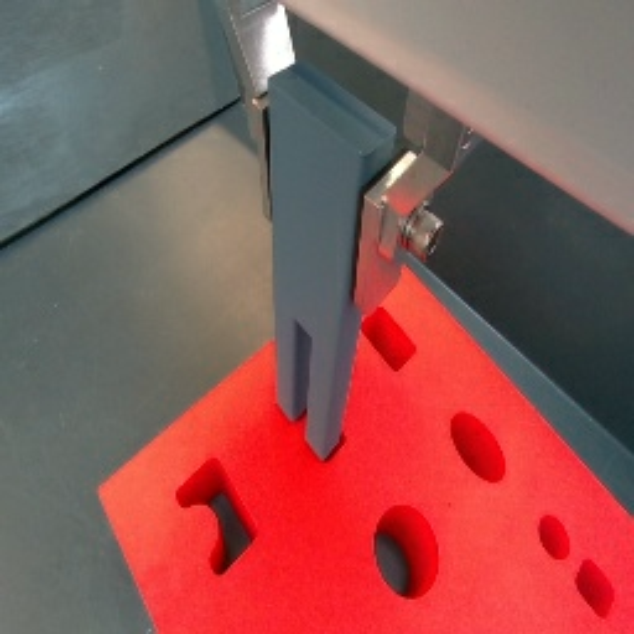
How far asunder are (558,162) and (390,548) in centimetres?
22.2

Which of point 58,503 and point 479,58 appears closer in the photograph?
point 479,58

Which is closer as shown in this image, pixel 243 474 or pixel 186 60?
pixel 243 474

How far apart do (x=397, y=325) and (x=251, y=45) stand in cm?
18.3

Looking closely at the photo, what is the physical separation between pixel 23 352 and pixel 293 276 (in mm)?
245

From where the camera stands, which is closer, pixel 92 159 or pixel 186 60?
pixel 92 159

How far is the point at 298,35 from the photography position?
14.85 inches

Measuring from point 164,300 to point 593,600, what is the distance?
324mm

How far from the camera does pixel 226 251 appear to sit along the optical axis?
0.347m

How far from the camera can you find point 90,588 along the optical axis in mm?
224

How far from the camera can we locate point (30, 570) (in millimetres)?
225

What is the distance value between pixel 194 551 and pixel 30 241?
26.4 cm

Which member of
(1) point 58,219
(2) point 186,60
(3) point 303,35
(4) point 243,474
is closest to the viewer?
(4) point 243,474

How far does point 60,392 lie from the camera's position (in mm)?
273

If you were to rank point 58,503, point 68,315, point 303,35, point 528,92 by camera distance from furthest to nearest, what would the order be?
point 303,35 > point 68,315 > point 58,503 > point 528,92

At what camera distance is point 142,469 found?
209mm

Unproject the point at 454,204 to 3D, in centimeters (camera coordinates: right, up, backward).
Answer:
(12.6, 7.4, -33.5)

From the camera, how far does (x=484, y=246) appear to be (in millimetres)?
329

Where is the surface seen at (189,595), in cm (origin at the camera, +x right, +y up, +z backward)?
(-5.8, -10.1, -18.5)

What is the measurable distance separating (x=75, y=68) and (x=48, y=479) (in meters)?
0.272

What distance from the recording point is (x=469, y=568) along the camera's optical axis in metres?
0.205

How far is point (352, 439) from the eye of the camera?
0.229m

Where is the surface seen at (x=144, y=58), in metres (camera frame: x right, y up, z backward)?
(-0.165, 0.194, -0.383)
